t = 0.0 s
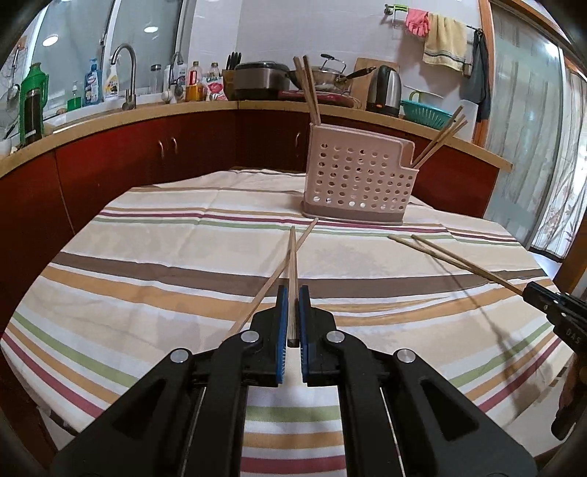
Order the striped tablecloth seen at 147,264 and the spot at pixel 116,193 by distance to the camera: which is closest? the striped tablecloth seen at 147,264
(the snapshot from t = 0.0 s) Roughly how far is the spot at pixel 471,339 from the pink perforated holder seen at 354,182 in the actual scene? 27.1 cm
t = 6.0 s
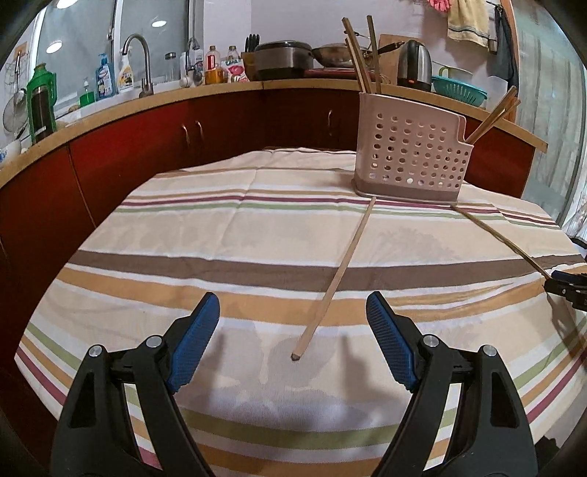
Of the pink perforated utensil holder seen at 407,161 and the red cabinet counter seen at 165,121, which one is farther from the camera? the red cabinet counter
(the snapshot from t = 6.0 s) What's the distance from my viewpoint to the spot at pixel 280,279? 19.1 cm
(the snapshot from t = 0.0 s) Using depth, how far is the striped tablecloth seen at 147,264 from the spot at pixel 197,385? 23.2 cm
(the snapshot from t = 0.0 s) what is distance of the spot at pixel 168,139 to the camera 64.2 cm
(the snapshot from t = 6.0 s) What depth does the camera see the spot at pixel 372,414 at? 9.9 cm
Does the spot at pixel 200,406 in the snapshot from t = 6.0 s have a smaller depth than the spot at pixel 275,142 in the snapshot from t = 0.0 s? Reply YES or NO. YES
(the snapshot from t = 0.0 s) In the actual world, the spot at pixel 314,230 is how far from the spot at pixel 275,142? 68.6 cm
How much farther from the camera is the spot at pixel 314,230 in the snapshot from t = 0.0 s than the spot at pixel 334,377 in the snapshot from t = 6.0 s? 21.1 cm
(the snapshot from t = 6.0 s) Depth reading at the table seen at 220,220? 26.3 cm
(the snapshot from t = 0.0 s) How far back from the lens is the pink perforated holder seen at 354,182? 32.7 cm
